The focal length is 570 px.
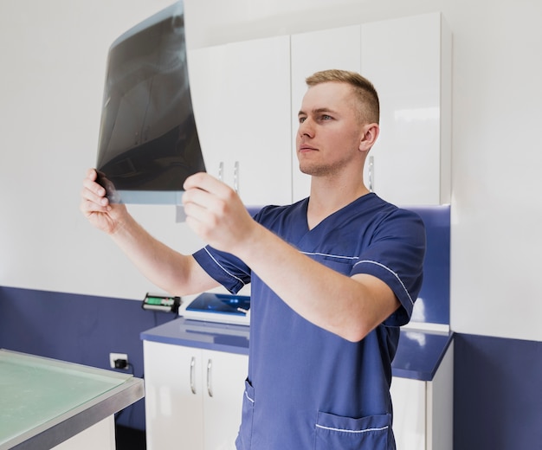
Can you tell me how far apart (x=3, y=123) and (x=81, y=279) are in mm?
1119

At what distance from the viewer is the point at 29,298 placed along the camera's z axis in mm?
3539

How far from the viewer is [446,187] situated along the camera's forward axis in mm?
2172

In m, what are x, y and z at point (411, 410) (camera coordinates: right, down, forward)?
(0.47, 0.62, 1.91)

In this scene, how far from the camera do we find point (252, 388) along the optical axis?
4.57ft

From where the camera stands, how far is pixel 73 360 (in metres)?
3.42

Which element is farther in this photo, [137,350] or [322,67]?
[137,350]

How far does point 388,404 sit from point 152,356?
4.59 ft

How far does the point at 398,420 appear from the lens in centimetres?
193

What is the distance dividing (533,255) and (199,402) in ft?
4.73

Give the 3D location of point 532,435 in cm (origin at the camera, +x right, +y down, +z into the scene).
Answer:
(102, 82, 223)

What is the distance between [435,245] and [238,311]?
2.96 feet

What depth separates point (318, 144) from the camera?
134 cm

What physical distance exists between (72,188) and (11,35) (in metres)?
1.03

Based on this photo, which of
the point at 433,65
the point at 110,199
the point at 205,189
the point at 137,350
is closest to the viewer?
the point at 205,189

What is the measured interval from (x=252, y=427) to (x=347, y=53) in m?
1.42

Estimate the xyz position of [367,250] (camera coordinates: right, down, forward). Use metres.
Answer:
(0.20, 0.05, 1.17)

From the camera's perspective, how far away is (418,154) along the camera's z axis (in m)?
2.07

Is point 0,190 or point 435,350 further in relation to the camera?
point 0,190

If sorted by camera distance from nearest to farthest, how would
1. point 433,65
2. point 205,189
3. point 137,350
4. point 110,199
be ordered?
point 205,189, point 110,199, point 433,65, point 137,350

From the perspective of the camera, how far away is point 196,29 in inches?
110

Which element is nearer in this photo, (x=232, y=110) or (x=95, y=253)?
(x=232, y=110)

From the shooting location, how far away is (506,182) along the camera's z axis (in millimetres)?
2207
